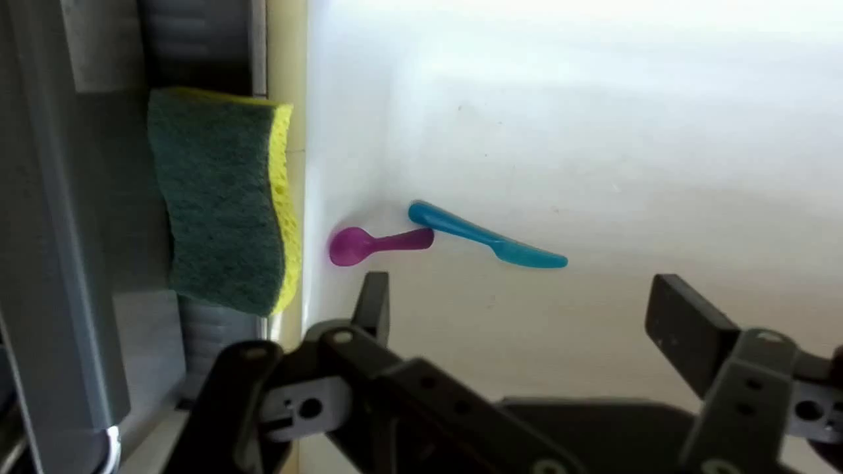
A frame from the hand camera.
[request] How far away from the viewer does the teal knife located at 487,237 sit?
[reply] Along the camera's viewing axis, the teal knife located at 487,237 is 0.499 metres out.
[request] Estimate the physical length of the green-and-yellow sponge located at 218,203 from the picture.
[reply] At its longest, the green-and-yellow sponge located at 218,203 measures roughly 0.114 metres.
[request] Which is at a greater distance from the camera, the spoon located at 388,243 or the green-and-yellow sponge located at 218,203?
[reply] Of the spoon located at 388,243 and the green-and-yellow sponge located at 218,203, the more remote from the camera is the spoon.
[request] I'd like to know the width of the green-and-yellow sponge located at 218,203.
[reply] The width across the green-and-yellow sponge located at 218,203 works out to 0.067 metres.
